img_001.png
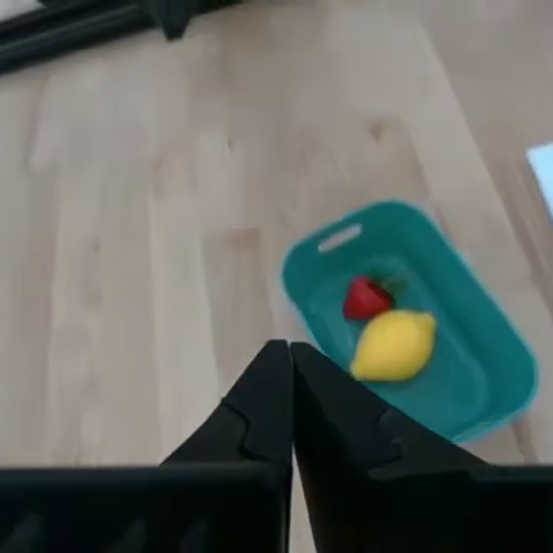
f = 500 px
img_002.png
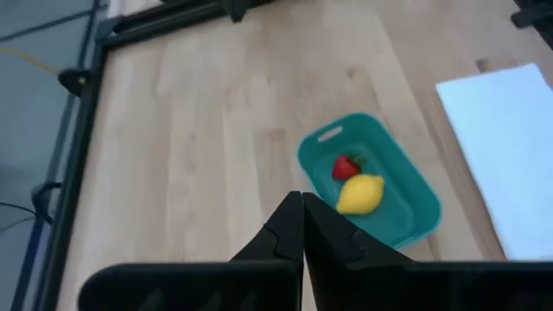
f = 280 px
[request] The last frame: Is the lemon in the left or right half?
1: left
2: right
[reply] 2
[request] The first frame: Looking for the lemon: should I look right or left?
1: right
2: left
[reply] 1
